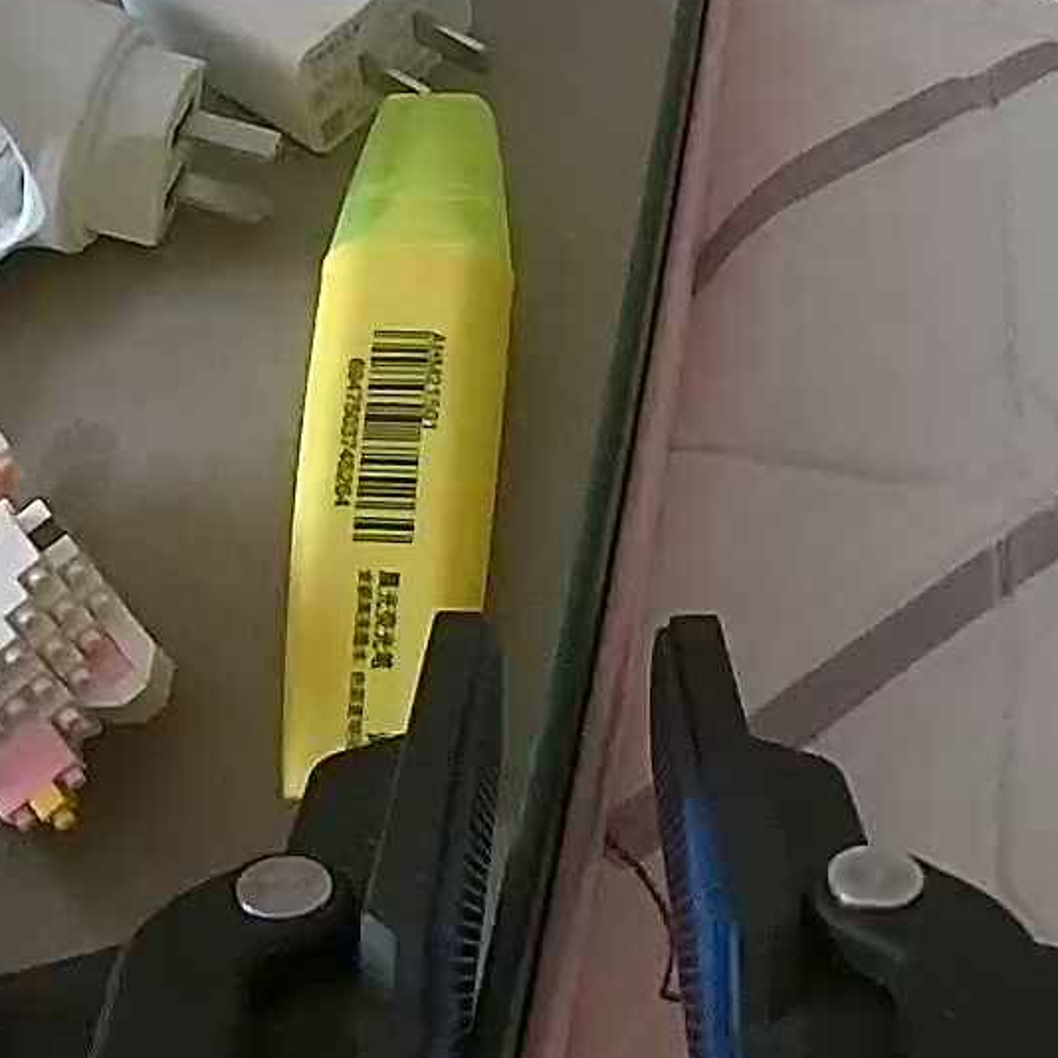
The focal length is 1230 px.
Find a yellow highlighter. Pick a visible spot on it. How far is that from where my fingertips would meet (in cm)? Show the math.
Where the fingertips would meet: pixel (574, 686), depth ≈ 12.9 cm
Yellow highlighter: pixel (401, 421), depth ≈ 15.1 cm
Ahead = object depth - fingertip depth = 15.1 - 12.9 = 2.2 cm
Right of the fingertips ≈ -2.1 cm
Down from the fingertips ≈ -2.8 cm
Total distance = √(ahead² + right² + down²) = √(2.2² + (-2.1)² + (-2.8)²) = 4.1 cm
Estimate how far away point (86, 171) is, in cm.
16.5
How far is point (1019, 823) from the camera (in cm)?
13.4
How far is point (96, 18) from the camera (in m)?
0.17
